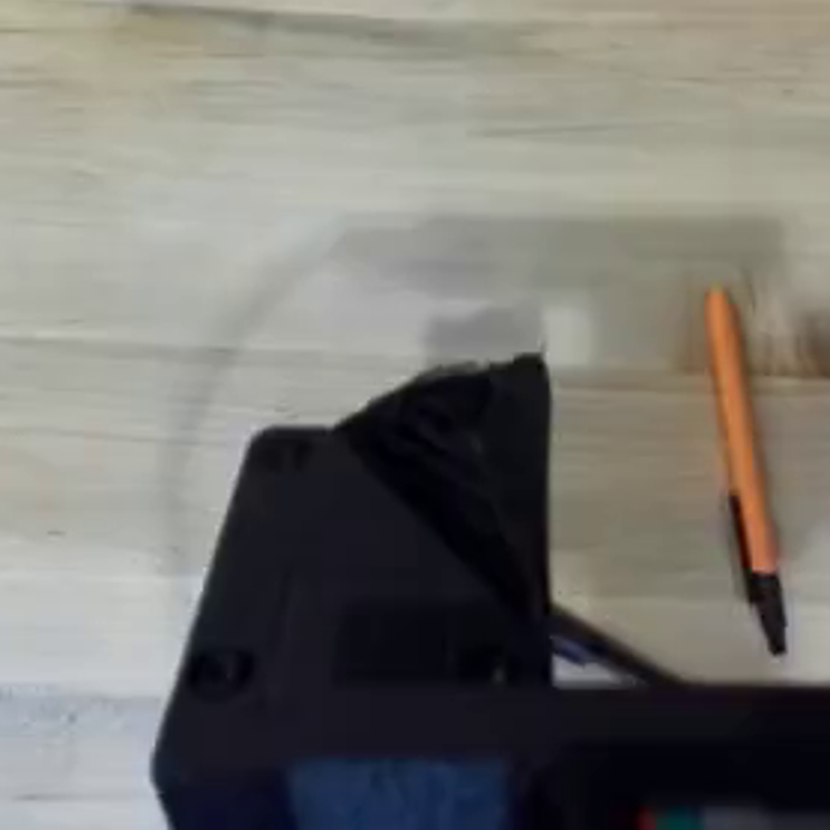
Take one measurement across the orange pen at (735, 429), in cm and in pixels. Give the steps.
Physical span ≈ 14.7 cm
Edges: (712, 288), (773, 653)
Span in pixels = √((773 − 712)² + (653 − 288)²) = 370 px
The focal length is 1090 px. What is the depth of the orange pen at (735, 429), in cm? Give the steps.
Depth = focal length × physical span ÷ span in pixels = 1090 × 14.7 ÷ 370 = 43.3 cm
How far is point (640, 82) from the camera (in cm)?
44.3
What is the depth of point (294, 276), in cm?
43.8
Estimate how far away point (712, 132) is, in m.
0.443
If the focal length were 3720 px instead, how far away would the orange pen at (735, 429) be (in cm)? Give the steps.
Depth = focal length × physical span ÷ span in pixels = 3720 × 14.7 ÷ 370 = 147.8 cm
